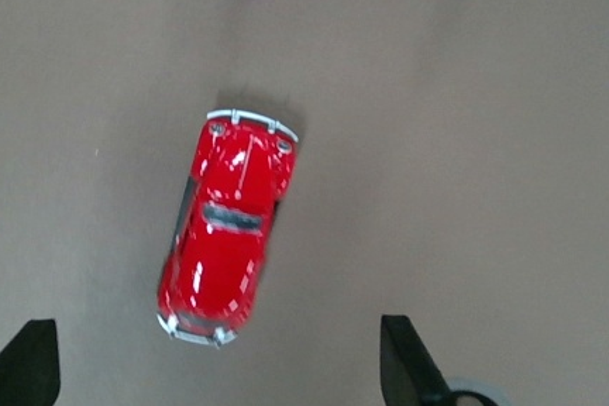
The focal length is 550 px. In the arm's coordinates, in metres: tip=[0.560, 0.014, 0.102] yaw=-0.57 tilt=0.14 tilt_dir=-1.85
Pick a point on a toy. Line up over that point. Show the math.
Toy: at (229, 230)
Spot straight below the gripper: (225, 224)
Error right in the image ≈ 0.001 m
Error up in the image ≈ -0.004 m
Image right, in the arm's axes = (cos(yaw), sin(yaw)) = (cos(-0.57), sin(-0.57)) = (0.842, -0.540)
Image up, in the arm's axes = (-sin(yaw), cos(yaw)) = (0.540, 0.842)
Move = error right · image right + error up · image up = 0.001 · (0.842, -0.540) + (-0.004) · (0.540, 0.842) = (-0.001, -0.004) m
Goal = tip + move = (0.560, 0.014) + (-0.001, -0.004) = (0.559, 0.010) m
Length of the move = √((-0.001)² + (-0.004)²) = 0.004 m
Already lined up (within 0.02 m)? 0.004 < 0.02, so yes
